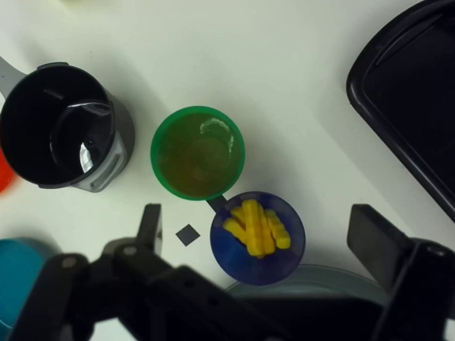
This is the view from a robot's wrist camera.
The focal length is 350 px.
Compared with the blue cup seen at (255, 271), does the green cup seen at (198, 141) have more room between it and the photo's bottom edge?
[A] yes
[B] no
A
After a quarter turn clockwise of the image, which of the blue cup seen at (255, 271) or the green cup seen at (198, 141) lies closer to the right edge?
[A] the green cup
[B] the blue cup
A
